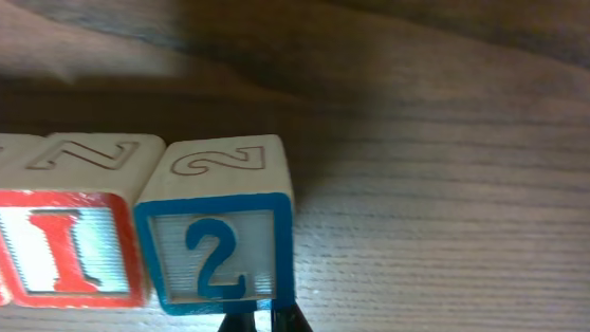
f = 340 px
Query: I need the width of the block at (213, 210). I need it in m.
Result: Somewhere near 0.029 metres.
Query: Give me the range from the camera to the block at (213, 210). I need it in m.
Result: 0.064 metres.
